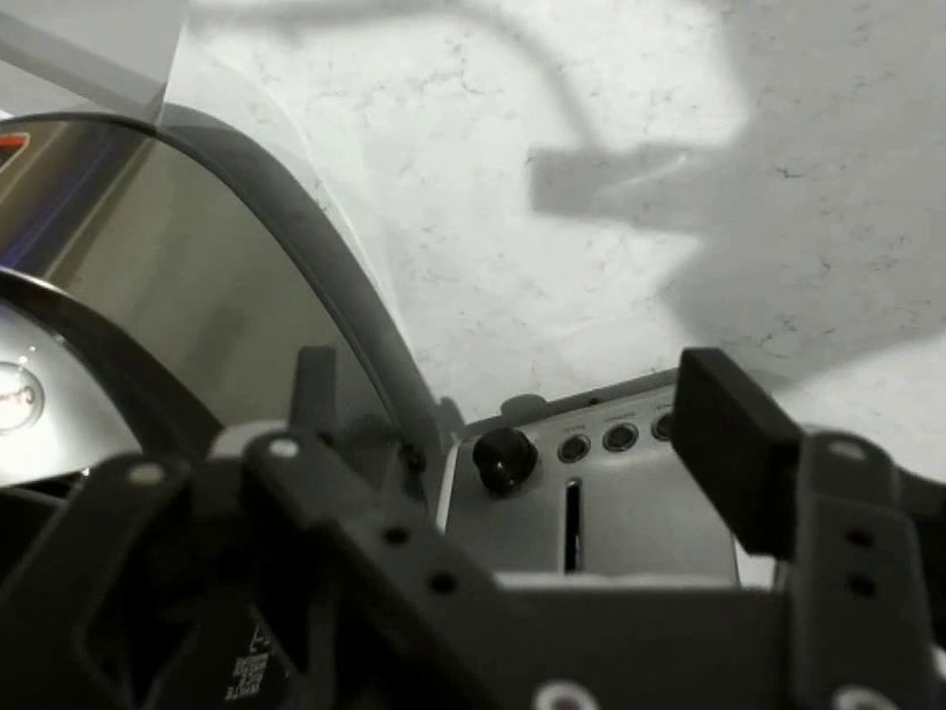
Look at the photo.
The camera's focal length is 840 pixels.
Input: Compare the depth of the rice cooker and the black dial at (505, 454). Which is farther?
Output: black dial
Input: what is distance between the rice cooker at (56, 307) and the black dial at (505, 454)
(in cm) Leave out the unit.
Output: 22.3
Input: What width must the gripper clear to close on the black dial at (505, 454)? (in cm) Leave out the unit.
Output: 2.9
